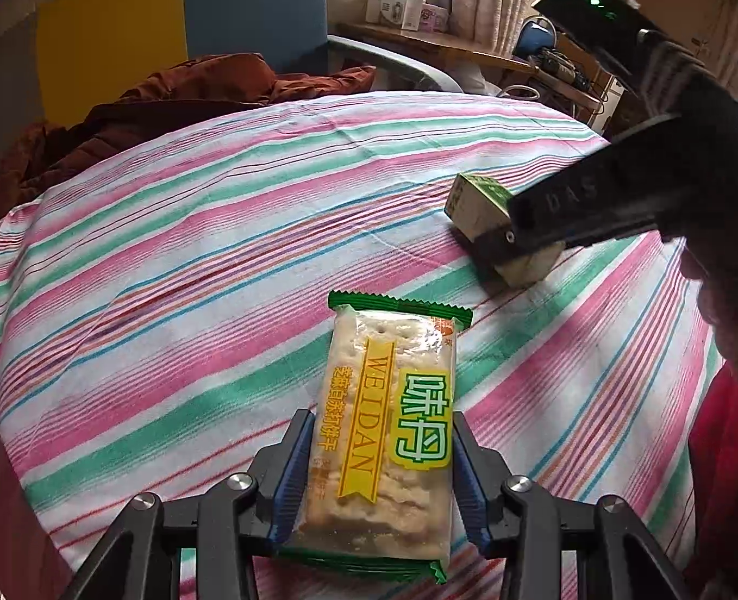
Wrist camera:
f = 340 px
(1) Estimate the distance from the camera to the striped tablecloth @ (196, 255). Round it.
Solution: 7 inches
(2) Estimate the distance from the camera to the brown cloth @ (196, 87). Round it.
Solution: 13 inches
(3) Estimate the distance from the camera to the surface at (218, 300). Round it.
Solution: 6 inches
